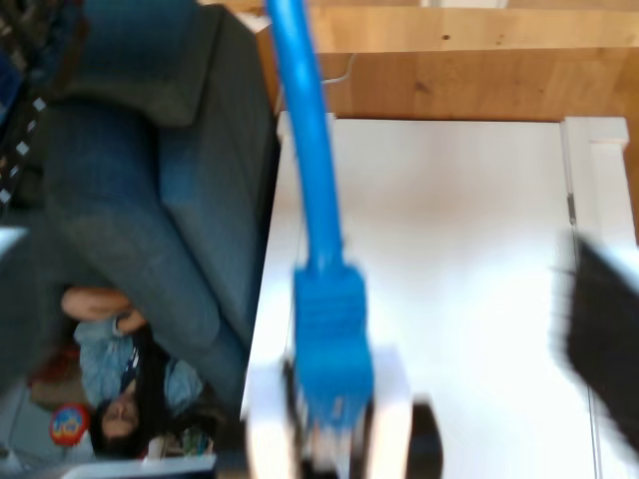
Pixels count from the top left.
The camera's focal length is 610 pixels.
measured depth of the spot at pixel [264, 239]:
1.91 m
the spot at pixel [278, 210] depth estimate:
1.96 m
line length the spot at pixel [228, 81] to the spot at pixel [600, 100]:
1.21 m
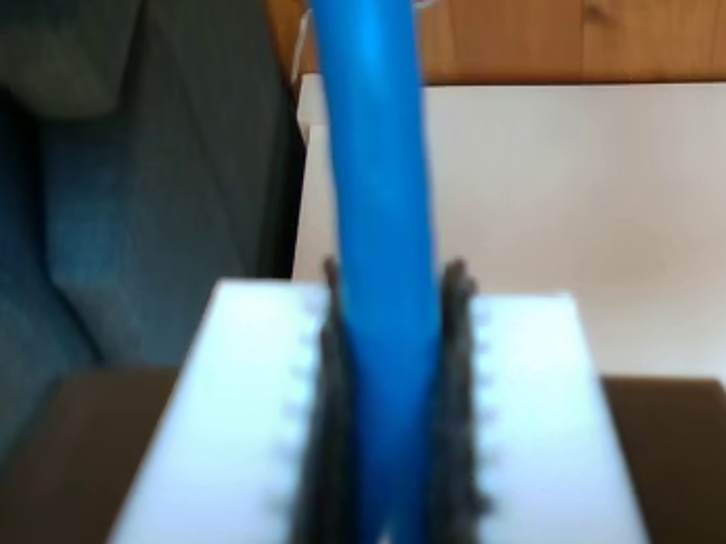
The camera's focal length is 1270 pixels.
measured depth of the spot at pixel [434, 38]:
2.18 m
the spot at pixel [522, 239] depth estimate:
2.01 m
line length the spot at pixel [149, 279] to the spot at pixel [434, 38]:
1.00 m
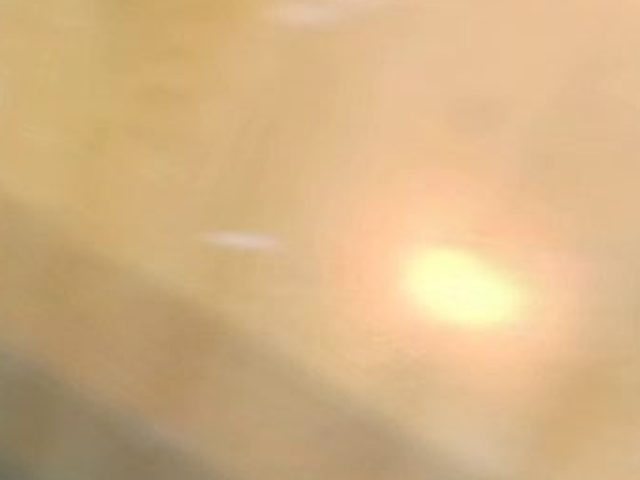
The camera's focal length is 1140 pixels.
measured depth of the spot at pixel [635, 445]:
0.32 m
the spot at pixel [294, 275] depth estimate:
0.35 m
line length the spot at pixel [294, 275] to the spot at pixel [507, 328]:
0.07 m
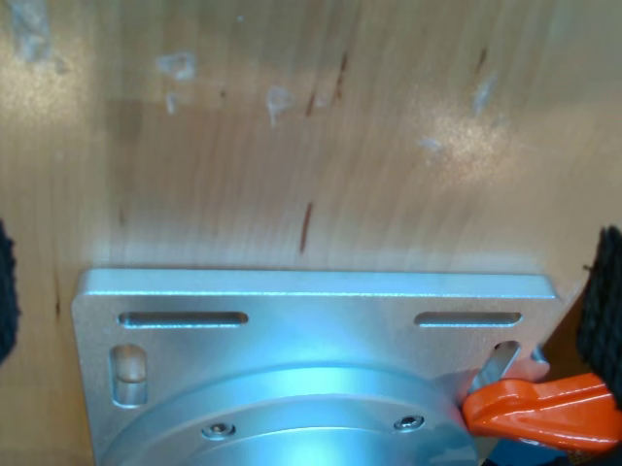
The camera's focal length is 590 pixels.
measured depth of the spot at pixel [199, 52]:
0.11 m
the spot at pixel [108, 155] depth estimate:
0.12 m
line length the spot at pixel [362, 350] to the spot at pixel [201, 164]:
0.07 m
